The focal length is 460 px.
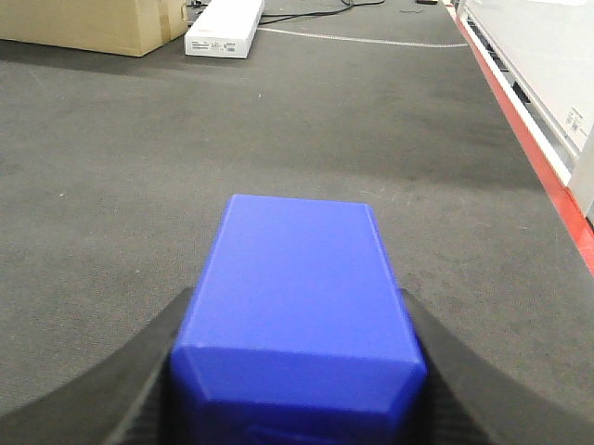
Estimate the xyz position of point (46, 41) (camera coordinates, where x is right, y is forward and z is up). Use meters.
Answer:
(-0.569, 1.055, 0.379)

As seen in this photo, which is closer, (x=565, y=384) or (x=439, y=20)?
(x=565, y=384)

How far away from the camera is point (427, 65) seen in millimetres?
1095

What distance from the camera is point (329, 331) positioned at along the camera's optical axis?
0.295 ft

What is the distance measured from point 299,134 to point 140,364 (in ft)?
2.232

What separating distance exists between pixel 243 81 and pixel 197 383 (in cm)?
91.0

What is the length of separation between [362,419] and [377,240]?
5.1 centimetres

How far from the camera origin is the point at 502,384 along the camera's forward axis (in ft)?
0.265

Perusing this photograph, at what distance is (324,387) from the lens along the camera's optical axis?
85 millimetres

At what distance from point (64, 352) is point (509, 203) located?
1.751 ft

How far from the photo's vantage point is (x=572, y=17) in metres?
0.740

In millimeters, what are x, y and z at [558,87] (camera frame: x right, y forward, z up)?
(434, 770, 199)

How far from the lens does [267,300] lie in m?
0.098

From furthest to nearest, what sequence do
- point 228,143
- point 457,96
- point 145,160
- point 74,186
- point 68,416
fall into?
point 457,96, point 228,143, point 145,160, point 74,186, point 68,416

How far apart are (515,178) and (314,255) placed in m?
0.630

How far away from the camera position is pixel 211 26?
110.5 cm

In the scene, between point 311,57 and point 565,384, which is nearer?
point 565,384

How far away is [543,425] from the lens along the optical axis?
0.071m

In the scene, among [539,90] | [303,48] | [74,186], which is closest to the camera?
[74,186]

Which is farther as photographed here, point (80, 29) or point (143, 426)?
point (80, 29)

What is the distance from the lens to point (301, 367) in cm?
8.5

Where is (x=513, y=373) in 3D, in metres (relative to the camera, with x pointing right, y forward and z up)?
(0.180, 0.385, -0.138)
